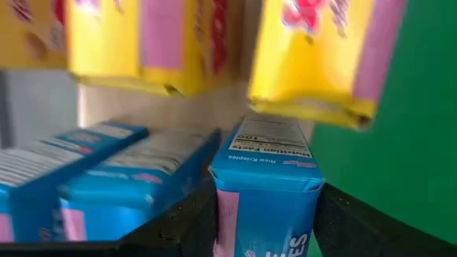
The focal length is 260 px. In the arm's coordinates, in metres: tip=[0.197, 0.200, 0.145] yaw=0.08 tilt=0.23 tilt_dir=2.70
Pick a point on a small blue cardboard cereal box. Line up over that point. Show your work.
Small blue cardboard cereal box: at (264, 166)
Spot straight below the gripper: (264, 188)
Gap right in the picture ≈ 0.001 m
Gap up in the picture ≈ 0.014 m
Picture right, in the arm's axes = (cos(yaw), sin(yaw)) = (cos(0.08), sin(0.08)) = (0.997, 0.080)
Picture up, in the arm's axes = (-sin(yaw), cos(yaw)) = (-0.080, 0.997)
Move = gap right * picture right + gap up * picture up = 0.001 * (0.997, 0.080) + 0.014 * (-0.080, 0.997) = (0.000, 0.014) m
Target = tip + move = (0.197, 0.200) + (0.000, 0.014) = (0.197, 0.214) m
Length of the move = sqrt(0.000^2 + 0.014^2) = 0.014 m
Lined up before the move (within 0.02 m)? 0.014 < 0.02, so yes
